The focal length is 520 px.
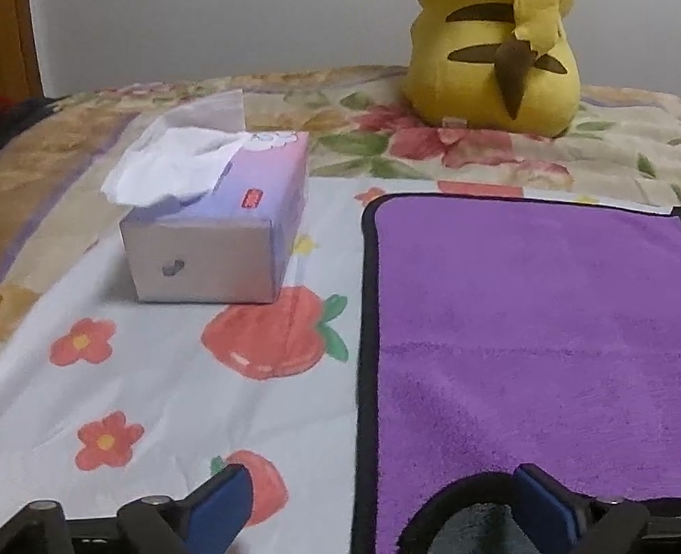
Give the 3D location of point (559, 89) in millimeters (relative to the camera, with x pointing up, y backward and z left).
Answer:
(248, -585, -270)

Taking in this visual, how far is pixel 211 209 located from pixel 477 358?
162 millimetres

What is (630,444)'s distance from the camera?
20.0cm

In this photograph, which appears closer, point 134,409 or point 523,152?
point 134,409

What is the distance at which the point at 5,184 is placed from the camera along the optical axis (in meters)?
0.479

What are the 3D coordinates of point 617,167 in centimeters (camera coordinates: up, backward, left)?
(14.7, -56.2, -33.5)

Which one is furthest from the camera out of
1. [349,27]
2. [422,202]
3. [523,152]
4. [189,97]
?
[349,27]

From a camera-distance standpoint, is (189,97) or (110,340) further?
(189,97)

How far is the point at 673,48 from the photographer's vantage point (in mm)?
1399

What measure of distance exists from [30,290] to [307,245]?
0.215 metres

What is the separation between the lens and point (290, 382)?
24.3cm

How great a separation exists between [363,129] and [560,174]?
25.3 cm

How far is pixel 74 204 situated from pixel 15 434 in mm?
301

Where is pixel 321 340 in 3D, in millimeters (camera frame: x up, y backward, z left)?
(-33, -268, 10)

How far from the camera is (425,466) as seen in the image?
0.645 ft

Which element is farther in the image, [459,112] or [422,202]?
[459,112]

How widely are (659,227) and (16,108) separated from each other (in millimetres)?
873

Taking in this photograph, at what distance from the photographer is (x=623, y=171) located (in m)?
0.549

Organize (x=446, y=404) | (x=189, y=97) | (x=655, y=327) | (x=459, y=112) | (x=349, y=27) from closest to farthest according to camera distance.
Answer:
(x=446, y=404) → (x=655, y=327) → (x=459, y=112) → (x=189, y=97) → (x=349, y=27)

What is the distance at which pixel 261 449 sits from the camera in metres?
0.209

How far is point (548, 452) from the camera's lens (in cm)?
20.0

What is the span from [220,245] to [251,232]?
19 mm

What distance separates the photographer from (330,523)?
0.588 ft
